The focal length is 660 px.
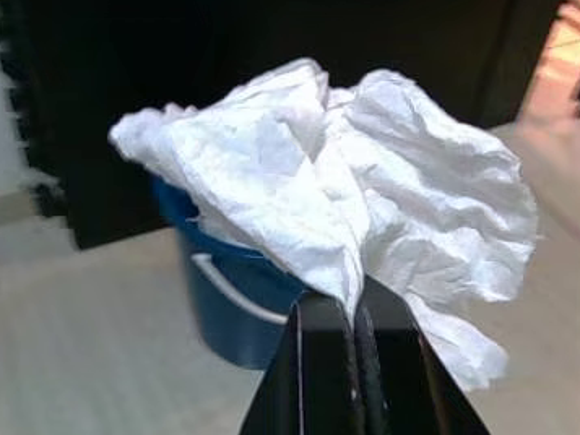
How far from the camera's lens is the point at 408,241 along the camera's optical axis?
0.427 feet

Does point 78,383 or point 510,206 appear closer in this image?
point 510,206

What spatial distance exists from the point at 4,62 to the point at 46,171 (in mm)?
188

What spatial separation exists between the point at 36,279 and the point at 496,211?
99.5 cm

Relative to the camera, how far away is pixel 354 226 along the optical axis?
11.6 cm

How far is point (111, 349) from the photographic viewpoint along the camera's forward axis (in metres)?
0.956

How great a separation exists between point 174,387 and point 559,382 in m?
0.559

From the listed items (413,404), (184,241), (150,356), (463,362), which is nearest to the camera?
(413,404)

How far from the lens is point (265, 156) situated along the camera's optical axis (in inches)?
4.68

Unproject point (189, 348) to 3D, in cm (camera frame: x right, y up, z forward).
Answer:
(-14.7, -19.0, 96.9)

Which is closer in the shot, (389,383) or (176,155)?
(389,383)

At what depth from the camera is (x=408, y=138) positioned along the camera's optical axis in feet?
0.430

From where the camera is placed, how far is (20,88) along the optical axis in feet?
2.946

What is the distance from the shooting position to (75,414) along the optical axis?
0.885m

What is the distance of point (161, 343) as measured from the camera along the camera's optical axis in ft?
3.182

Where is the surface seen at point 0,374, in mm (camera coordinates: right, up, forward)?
(-398, -215, 915)

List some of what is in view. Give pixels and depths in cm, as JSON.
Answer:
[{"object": "white tissue", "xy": [340, 192], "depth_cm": 11.9}]

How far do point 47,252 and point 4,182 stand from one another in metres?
0.129
